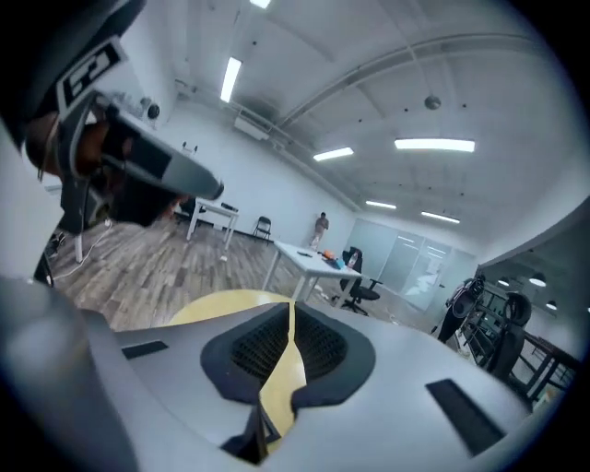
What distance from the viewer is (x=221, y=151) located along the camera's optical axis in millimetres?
3424

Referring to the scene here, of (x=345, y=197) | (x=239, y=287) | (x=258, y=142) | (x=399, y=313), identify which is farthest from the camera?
(x=345, y=197)

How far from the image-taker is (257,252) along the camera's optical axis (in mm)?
3465

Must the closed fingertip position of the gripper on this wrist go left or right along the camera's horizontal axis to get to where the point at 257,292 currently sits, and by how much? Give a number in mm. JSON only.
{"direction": "left", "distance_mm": 139}

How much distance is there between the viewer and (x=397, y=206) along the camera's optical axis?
16.907ft

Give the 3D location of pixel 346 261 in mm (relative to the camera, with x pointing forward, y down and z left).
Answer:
(2395, 499, -967)

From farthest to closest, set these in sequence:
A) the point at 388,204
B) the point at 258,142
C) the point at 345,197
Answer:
1. the point at 345,197
2. the point at 388,204
3. the point at 258,142

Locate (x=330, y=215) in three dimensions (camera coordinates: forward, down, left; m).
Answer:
(6.172, -0.834, -1.726)

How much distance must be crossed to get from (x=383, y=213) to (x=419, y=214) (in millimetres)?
1551

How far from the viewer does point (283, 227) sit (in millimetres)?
5152

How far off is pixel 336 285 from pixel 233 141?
15.937ft

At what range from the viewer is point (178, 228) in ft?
8.197

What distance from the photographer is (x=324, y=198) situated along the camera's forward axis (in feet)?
18.843

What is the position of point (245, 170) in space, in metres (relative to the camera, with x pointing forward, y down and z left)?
(3.931, -1.938, 1.420)

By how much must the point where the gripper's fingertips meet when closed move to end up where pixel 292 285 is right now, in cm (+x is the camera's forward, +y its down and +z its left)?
(231.5, 87.6, -1.3)

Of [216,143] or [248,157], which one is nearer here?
[216,143]

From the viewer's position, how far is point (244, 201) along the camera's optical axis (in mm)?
4187

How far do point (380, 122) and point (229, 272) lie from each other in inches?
161.84

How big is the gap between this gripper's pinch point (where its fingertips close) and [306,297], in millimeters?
2163

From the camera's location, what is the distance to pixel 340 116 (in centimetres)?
259.5

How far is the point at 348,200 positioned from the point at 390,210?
194.5 centimetres

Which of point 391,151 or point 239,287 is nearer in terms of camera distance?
point 239,287

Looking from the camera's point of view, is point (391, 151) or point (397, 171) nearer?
point (391, 151)

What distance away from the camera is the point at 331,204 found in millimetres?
5995

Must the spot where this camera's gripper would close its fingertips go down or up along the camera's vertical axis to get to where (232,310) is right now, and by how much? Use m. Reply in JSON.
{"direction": "down", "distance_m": 0.197}

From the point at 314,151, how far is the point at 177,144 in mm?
4272

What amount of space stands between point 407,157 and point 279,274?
4.291 metres
